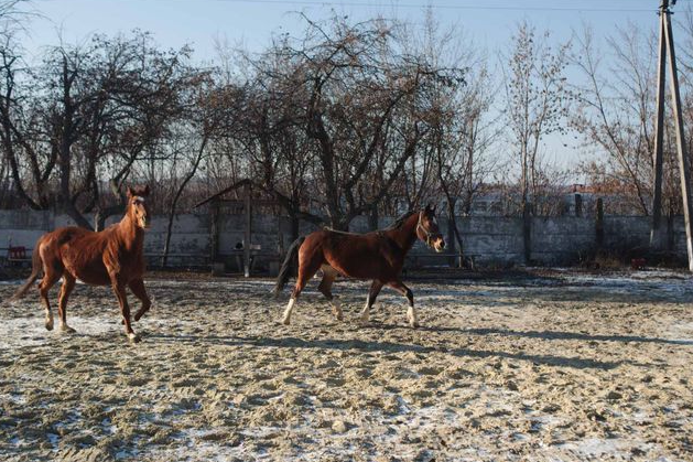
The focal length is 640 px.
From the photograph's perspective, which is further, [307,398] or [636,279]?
[636,279]

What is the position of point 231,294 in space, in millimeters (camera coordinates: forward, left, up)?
(12655, 2270, -1266)

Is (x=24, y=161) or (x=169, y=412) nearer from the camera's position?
(x=169, y=412)

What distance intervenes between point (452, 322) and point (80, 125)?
40.4 feet

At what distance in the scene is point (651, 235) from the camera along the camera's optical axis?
67.7 feet

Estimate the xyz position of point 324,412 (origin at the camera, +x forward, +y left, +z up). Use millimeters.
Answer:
(4885, 169, -1396)

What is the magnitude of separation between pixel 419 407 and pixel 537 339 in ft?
11.9

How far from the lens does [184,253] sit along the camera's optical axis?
19.9 metres

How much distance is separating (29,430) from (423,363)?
12.4ft

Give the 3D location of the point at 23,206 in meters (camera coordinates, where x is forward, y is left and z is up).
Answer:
(22.50, 11.34, 0.85)

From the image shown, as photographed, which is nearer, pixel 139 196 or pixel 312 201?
pixel 139 196

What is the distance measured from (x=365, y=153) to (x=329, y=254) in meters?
8.82

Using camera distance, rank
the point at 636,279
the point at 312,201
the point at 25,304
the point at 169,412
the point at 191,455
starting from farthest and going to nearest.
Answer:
the point at 312,201
the point at 636,279
the point at 25,304
the point at 169,412
the point at 191,455

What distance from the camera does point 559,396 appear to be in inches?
214

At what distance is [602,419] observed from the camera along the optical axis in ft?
15.8

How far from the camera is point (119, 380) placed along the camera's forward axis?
5687 mm

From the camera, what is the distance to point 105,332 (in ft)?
27.5

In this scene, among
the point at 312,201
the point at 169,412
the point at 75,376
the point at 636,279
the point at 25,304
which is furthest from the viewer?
the point at 312,201

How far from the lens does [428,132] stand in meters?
17.5

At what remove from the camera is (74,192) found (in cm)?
2134

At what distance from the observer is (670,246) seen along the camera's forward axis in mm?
20928

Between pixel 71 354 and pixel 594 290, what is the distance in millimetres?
11012

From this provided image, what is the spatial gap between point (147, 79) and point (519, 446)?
15942 mm
